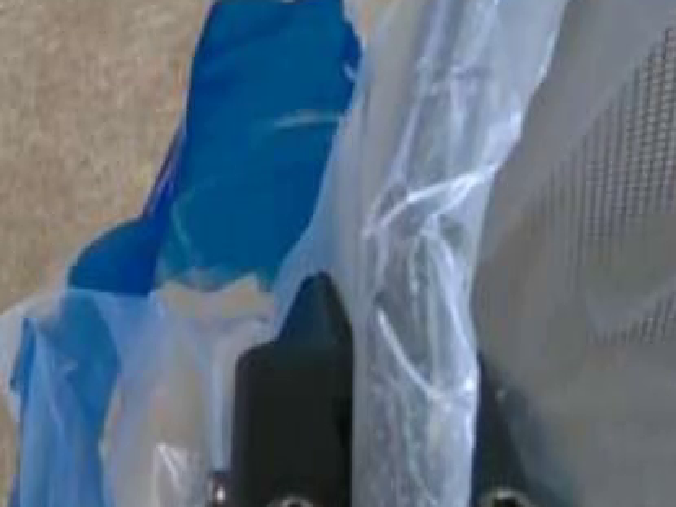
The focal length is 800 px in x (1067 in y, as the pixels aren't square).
Input: Estimate how far from the lens the point at 153,41 is.
Output: Around 0.496m.
Input: How far away from the viewer does the point at 0,390 sit?
Output: Around 0.389m.
Input: So is the point at 592,129 further from the camera than 0.1m, would you say? Yes or no?
Output: Yes.
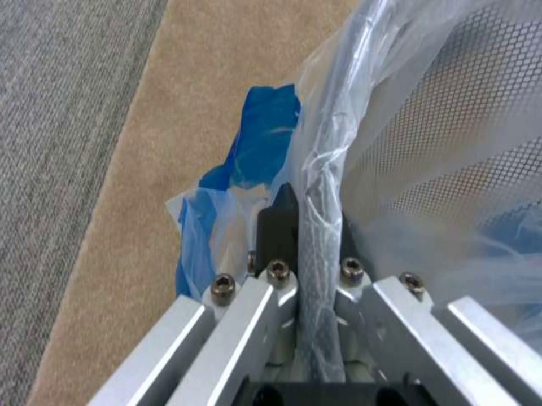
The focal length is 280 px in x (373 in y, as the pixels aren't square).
Input: Estimate how far from the lens the point at 23,107 is.
Output: Around 0.391m.
Input: How far away from the viewer does the point at 529,95 sit?
Output: Around 0.161m.
Input: So is the point at 106,162 further from the camera than 0.25m, would you say? Yes or no?
Output: Yes.
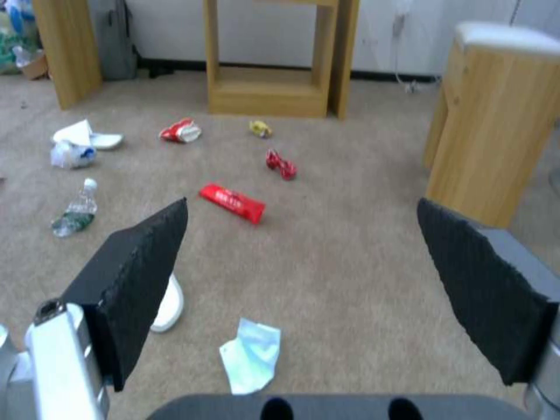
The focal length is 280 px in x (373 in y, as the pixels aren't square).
Input: Estimate how far from the lens the point at 35,82 is.
Output: Around 1.545m.
Input: How far away from the viewer does the point at 231,205 sit?
Output: Around 0.834m.
Input: So is the point at 7,140 further from the camera than 0.5m, would you say? Yes or no?
Output: Yes.
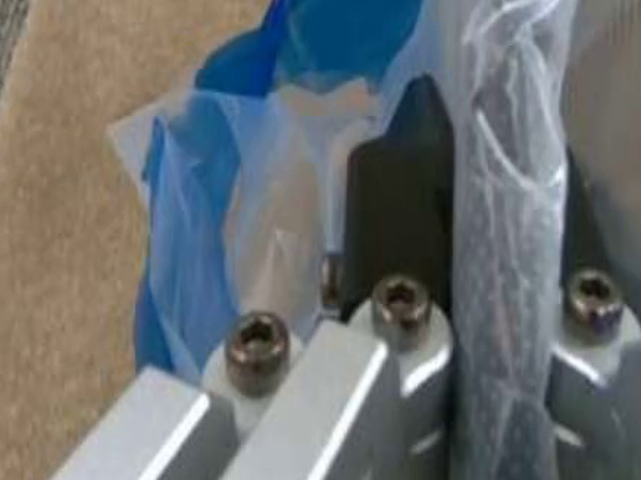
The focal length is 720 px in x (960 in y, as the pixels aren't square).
Input: Estimate how far from the lens the point at 66,363 is.
Output: Around 0.400m.
Input: How far away from the viewer does the point at 628,85 sit?
Output: Around 0.211m.
Input: So is the point at 63,124 further from the camera than 0.3m, would you say? Yes or no?
Output: Yes.
